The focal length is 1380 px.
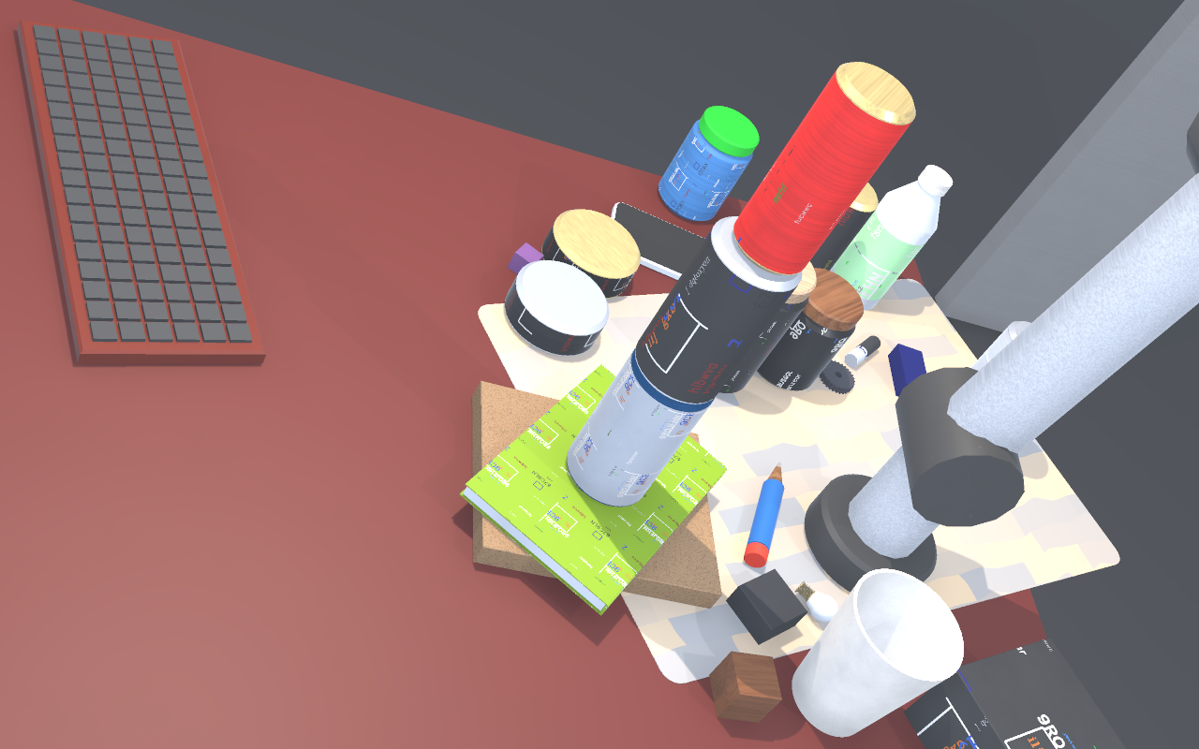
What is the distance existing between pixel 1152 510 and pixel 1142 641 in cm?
36.6

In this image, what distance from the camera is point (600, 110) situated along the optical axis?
280.2cm

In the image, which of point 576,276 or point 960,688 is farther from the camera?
point 576,276

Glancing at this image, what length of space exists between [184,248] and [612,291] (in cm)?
37.3

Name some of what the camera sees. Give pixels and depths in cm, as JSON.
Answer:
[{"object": "keyboard", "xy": [135, 201], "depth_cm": 104.7}, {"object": "jar", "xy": [708, 163], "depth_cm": 131.6}]

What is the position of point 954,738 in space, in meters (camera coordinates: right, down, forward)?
(0.262, 0.268, 1.019)

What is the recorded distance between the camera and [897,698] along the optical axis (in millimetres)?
960

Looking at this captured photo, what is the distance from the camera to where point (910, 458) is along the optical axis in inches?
41.21

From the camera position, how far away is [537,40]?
287.3 centimetres

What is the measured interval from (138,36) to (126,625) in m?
0.567

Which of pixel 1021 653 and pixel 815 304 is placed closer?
pixel 1021 653

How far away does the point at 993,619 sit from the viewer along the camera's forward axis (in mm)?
1172

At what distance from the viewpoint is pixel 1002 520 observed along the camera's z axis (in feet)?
4.151

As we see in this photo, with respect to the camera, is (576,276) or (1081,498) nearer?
(576,276)

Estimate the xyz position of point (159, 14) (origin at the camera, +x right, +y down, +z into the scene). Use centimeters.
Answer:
(-76.7, -62.8, 241.0)

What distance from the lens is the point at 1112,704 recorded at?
2.275m

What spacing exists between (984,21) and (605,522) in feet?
10.936

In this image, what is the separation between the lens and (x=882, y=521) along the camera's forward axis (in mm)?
1094
